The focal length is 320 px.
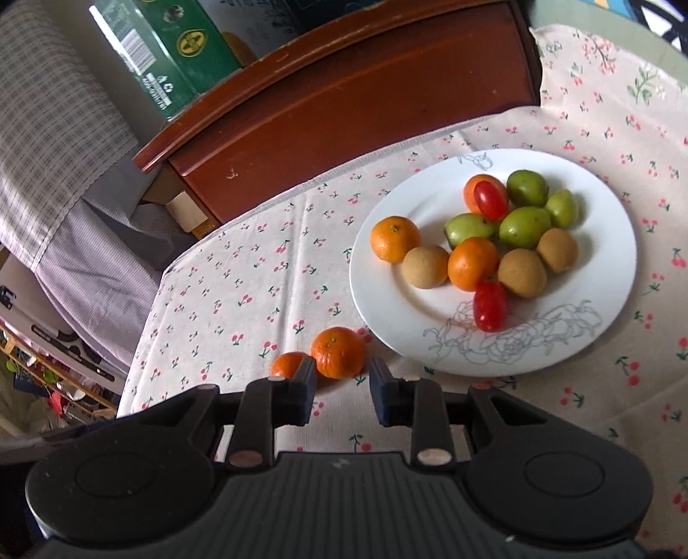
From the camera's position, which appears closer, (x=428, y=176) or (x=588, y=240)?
(x=588, y=240)

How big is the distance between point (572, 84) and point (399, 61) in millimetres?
179

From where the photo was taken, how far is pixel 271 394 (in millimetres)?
86

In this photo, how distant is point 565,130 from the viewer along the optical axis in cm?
23.1

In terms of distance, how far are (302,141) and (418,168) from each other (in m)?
0.130

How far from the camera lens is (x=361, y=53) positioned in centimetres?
24.8

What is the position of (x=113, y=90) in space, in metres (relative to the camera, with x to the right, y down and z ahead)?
(-0.512, -0.450, 0.480)

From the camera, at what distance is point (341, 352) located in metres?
0.180

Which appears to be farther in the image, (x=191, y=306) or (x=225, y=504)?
(x=191, y=306)

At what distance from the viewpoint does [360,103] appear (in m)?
0.292

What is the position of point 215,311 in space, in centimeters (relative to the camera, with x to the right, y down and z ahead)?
(-12.8, 2.3, 31.1)

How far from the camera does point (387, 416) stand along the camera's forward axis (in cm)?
9.7

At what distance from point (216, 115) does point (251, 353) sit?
24.0 cm

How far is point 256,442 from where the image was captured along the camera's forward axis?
63 mm

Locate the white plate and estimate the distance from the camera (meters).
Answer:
[602, 310], 0.124 meters

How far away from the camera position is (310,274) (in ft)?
0.892

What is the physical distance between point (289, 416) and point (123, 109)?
78.2 centimetres

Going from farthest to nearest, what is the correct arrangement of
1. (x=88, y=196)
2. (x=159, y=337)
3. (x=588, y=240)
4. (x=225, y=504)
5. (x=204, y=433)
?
(x=88, y=196), (x=159, y=337), (x=588, y=240), (x=204, y=433), (x=225, y=504)
